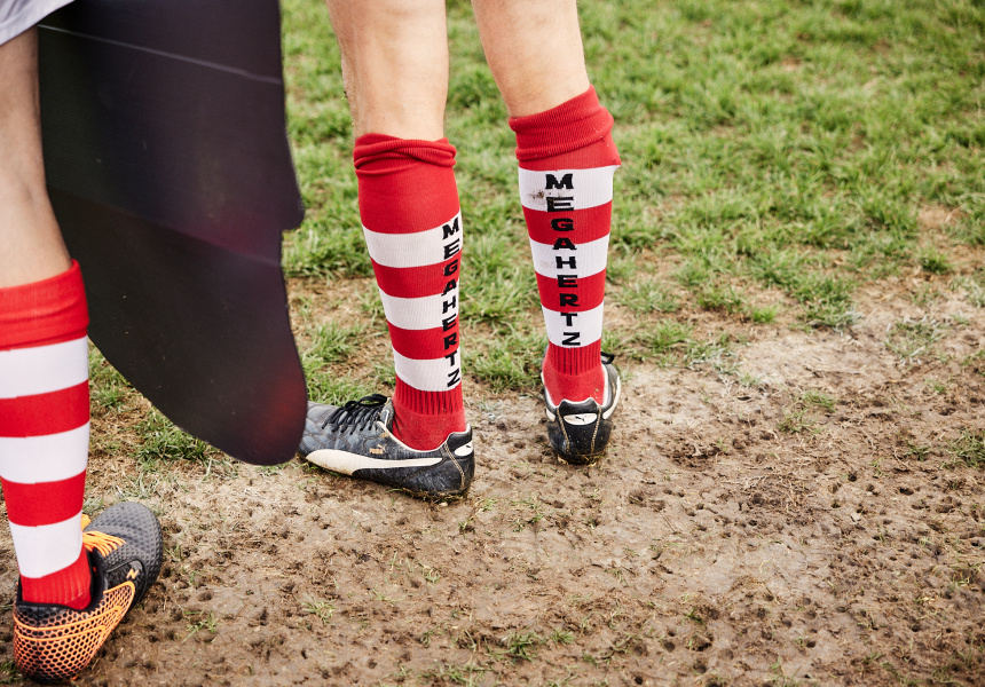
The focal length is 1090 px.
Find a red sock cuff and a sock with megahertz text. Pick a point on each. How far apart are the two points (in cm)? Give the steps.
Red sock cuff: pixel (564, 128), depth ≈ 121.2 cm
Sock with megahertz text: pixel (569, 234), depth ≈ 126.2 cm
Gap in the image plane ≈ 11.2 cm
Depth gap = 126.2 - 121.2 = 5.0 cm
Straight-line distance = √(gap in the image plane² + depth gap²) = √(11.2² + 5.0²) = 12.3 cm
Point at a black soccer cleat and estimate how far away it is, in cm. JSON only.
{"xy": [384, 451], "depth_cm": 132.0}
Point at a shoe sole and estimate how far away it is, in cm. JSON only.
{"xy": [367, 463], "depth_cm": 132.9}
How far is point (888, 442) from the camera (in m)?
1.391
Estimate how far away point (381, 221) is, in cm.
114.9
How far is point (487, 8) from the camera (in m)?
1.164
